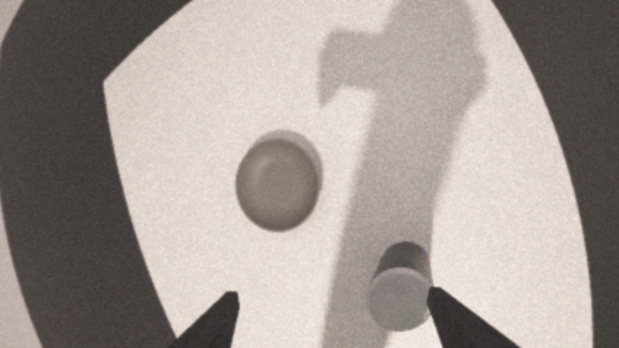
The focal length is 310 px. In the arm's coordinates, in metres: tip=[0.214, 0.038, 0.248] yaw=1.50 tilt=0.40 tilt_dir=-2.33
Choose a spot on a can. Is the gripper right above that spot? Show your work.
Can: pixel (401, 288)
Going straight down, the gripper lands at: (381, 228)
Error right in the picture ~ 0.032 m
Error up in the picture ~ -0.034 m
Picture right, in the arm's axes = (cos(yaw), sin(yaw)) = (cos(1.50), sin(1.50)) = (0.071, 0.997)
Picture up, in the arm's axes = (-sin(yaw), cos(yaw)) = (-0.997, 0.071)
Move = error right * picture right + error up * picture up = 0.032 * (0.071, 0.997) + (-0.034) * (-0.997, 0.071) = (0.036, 0.029) m
Target = tip + move = (0.214, 0.038) + (0.036, 0.029) = (0.250, 0.067) m
Distance to move = sqrt(0.036**2 + 0.029**2) = 0.046 m
Lined up (within 0.02 m)? 0.046 >= 0.02, so no
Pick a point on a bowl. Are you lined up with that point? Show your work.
Bowl: pixel (277, 184)
Going straight down, the gripper lands at: (381, 228)
Error right in the picture ~ -0.142 m
Error up in the picture ~ 0.055 m
Picture right, in the arm's axes = (cos(yaw), sin(yaw)) = (cos(1.50), sin(1.50)) = (0.071, 0.997)
Picture up, in the arm's axes = (-sin(yaw), cos(yaw)) = (-0.997, 0.071)
Move = error right * picture right + error up * picture up = -0.142 * (0.071, 0.997) + 0.055 * (-0.997, 0.071) = (-0.065, -0.138) m
Target = tip + move = (0.214, 0.038) + (-0.065, -0.138) = (0.149, -0.100) m
Distance to move = sqrt((-0.065)**2 + (-0.138)**2) = 0.153 m
Lined up (within 0.02 m)? 0.153 >= 0.02, so no
